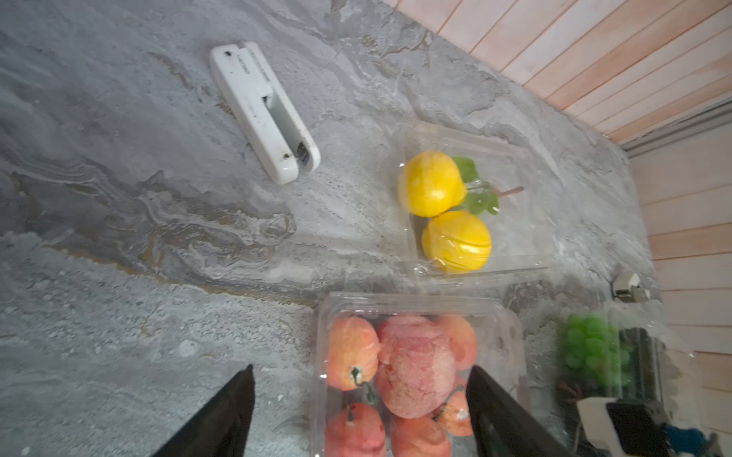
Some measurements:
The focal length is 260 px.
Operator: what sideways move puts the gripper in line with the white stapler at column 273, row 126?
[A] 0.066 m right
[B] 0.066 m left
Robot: [B]
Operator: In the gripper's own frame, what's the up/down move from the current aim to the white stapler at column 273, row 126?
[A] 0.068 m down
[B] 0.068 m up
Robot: [B]
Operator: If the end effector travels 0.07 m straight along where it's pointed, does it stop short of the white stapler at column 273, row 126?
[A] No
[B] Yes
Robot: [B]
